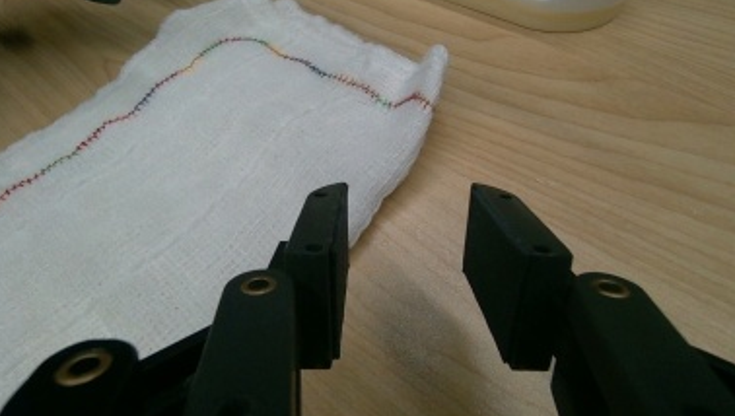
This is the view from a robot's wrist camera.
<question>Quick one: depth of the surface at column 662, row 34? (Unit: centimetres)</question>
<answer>18.5 centimetres.</answer>
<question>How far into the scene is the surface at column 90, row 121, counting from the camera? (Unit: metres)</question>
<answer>0.175 metres.</answer>
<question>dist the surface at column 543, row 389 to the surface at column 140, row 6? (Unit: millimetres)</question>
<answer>272 millimetres.</answer>
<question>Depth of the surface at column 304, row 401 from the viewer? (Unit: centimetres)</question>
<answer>11.1 centimetres.</answer>
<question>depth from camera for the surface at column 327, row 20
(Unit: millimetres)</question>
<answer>214 millimetres.</answer>
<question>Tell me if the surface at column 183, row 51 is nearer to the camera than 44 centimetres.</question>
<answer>Yep.</answer>
